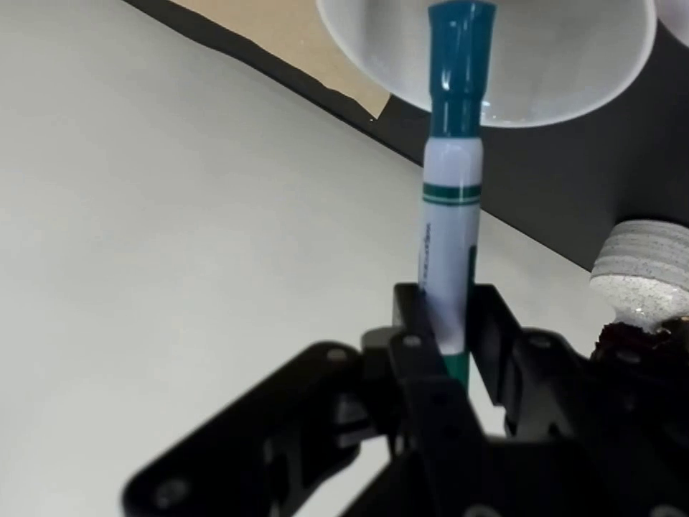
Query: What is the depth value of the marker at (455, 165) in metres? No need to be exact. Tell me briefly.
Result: It's about 0.14 meters away.
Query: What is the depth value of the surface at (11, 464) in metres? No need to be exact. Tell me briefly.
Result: It's about 0.45 meters away.
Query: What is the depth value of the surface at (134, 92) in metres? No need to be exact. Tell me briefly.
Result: It's about 0.47 meters away.
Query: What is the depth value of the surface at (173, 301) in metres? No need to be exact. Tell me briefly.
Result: It's about 0.49 meters away.
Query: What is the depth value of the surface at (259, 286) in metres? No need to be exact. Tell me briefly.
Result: It's about 0.52 meters away.
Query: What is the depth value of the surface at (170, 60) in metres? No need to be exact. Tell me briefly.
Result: It's about 0.48 meters away.
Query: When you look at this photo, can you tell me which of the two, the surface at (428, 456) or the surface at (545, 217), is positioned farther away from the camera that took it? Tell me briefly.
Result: The surface at (545, 217) is further away.
